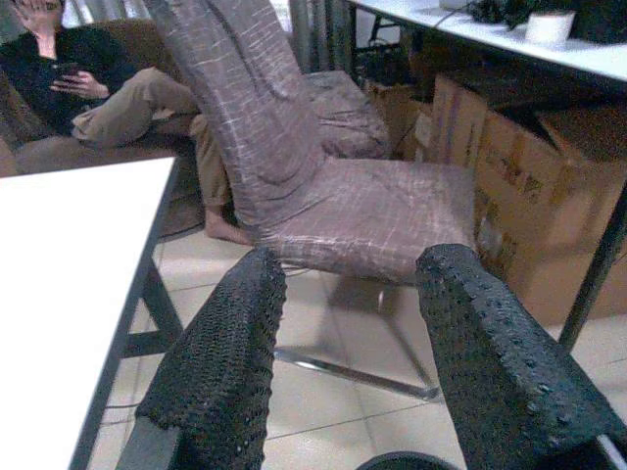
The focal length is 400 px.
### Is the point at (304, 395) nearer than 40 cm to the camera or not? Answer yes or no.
No.

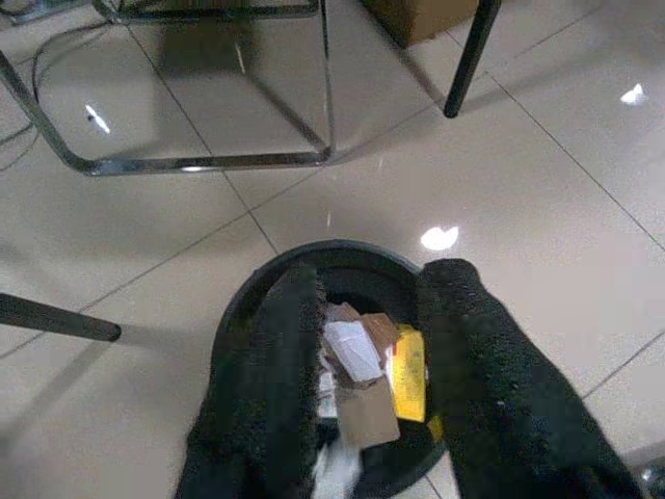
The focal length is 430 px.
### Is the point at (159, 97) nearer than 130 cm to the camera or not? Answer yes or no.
Yes.

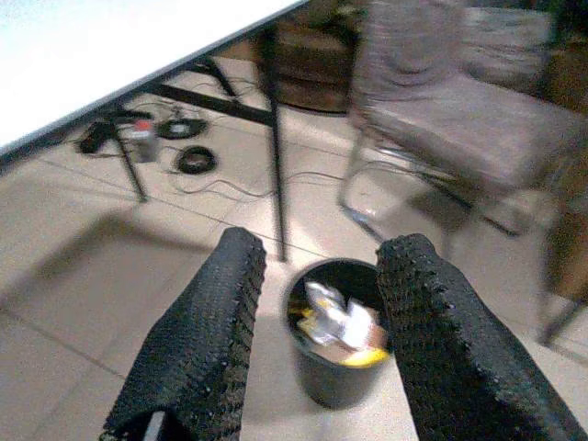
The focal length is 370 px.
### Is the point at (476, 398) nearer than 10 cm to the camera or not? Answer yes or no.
Yes.

